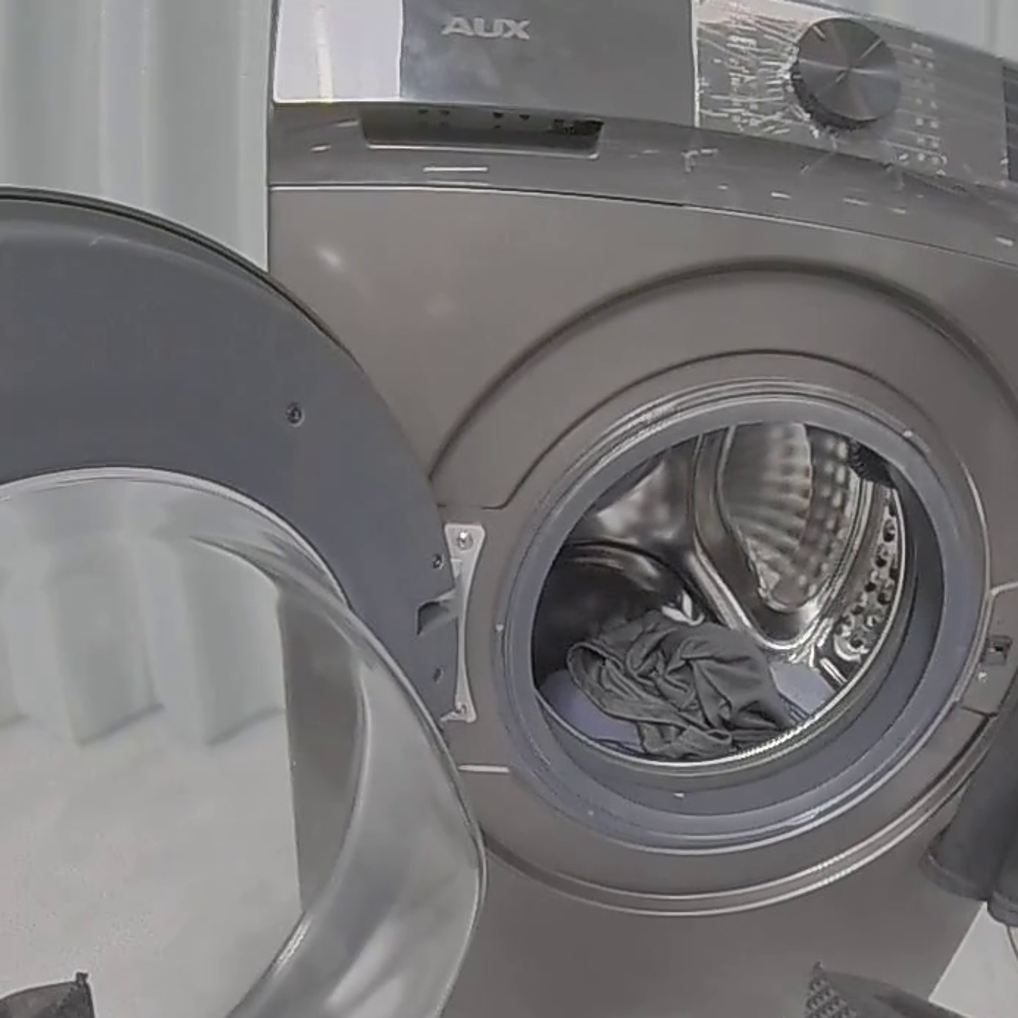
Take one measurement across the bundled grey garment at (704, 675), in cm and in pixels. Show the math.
True span ≈ 14.5 cm
Opposite edges: (613, 718), (762, 649)
Span in the image = √((762 - 613)² + (718 - 649)²) = 164 px
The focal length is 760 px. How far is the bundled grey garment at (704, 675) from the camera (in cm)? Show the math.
Distance = focal length · true span / span in the image = 760 · 14.5 / 164 = 67.2 cm
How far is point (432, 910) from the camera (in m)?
0.33
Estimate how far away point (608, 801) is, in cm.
52.8
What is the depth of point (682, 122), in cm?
33.5
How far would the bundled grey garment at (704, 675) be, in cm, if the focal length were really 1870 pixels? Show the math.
Distance = focal length · true span / span in the image = 1870 · 14.5 / 164 = 165.3 cm
